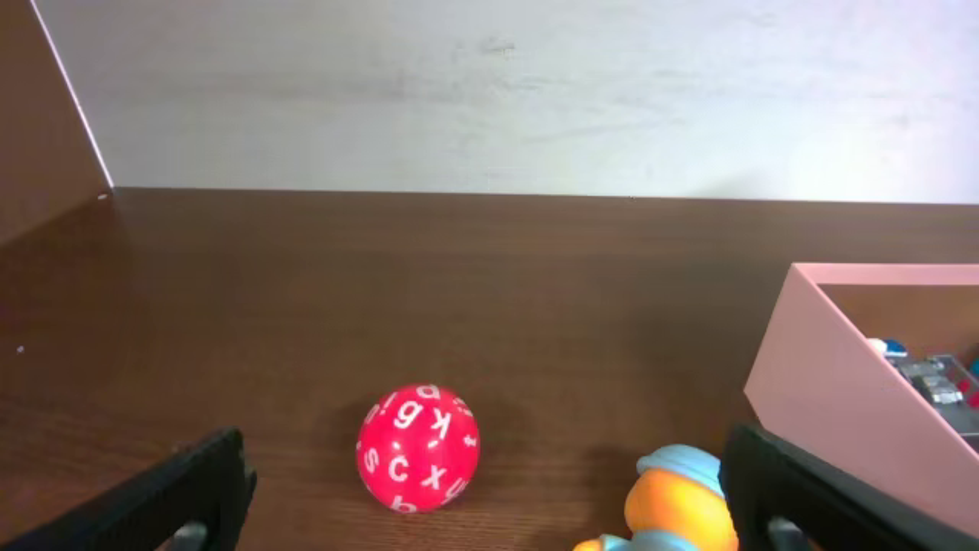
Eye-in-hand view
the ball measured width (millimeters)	59
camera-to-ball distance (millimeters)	229
